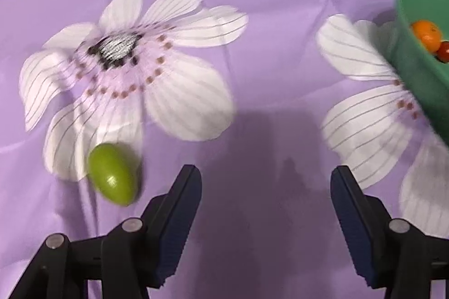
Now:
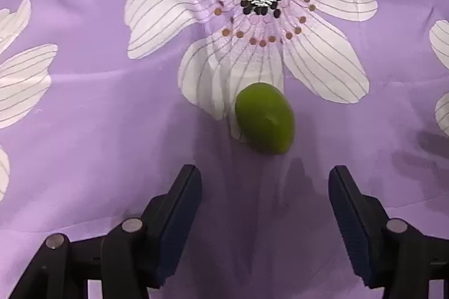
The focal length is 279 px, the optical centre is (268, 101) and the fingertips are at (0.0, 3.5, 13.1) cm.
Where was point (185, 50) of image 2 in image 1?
[50, 122]
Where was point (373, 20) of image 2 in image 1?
[241, 38]
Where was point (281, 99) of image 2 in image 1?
[125, 154]
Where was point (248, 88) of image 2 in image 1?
[95, 149]
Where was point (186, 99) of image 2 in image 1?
[47, 170]
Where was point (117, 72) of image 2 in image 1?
[19, 144]
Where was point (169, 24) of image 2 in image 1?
[43, 97]
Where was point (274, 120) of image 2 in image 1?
[113, 179]
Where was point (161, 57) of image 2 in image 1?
[40, 128]
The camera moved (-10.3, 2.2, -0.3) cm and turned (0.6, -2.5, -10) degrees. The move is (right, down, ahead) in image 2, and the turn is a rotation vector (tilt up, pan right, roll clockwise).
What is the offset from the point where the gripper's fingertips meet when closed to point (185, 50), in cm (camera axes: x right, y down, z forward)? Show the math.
In image 1: (50, 122)
Lens distortion: too large to triangulate
Depth by eye ≈ 16.8 cm
Right of the camera ≈ -5.2 cm
Down from the camera ≈ -3.2 cm
Offset = (right, down, depth) - fingertips = (-5.2, -3.2, 16.8) - (0.0, 3.5, 13.1) = (-5.2, -6.7, 3.7) cm
Between the fingers? no
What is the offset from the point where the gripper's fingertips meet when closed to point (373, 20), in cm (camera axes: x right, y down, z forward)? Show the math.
In image 1: (241, 38)
Lens distortion: too large to triangulate
Depth by eye ≈ 24.5 cm
Right of the camera ≈ 9.9 cm
Down from the camera ≈ -7.7 cm
Offset = (right, down, depth) - fingertips = (9.9, -7.7, 24.5) - (0.0, 3.5, 13.1) = (9.9, -11.2, 11.4) cm
Between the fingers? no
